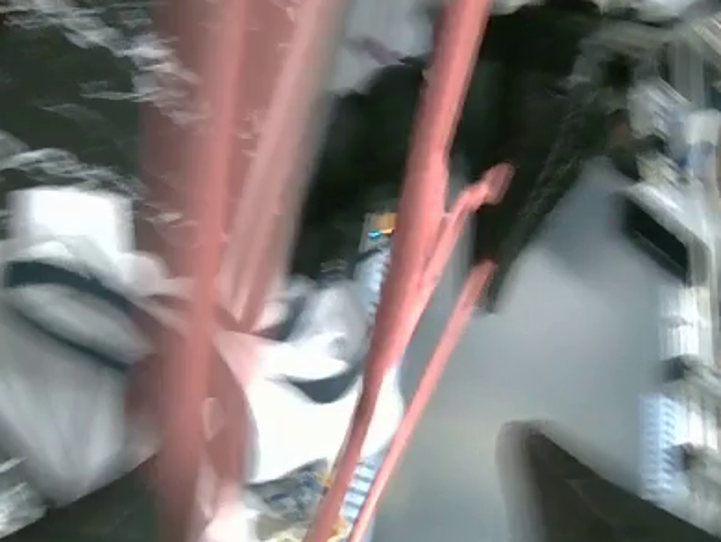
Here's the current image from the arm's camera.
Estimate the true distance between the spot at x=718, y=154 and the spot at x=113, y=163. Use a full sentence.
The real-world distance between the spot at x=718, y=154 and the spot at x=113, y=163 is approximately 959 mm.
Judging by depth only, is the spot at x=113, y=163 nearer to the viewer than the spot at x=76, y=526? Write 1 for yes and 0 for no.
0
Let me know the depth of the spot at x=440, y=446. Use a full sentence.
The range from the camera to the spot at x=440, y=446 is 587 mm.
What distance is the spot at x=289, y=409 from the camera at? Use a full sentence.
From where the picture was taken, the spot at x=289, y=409 is about 400 mm away.
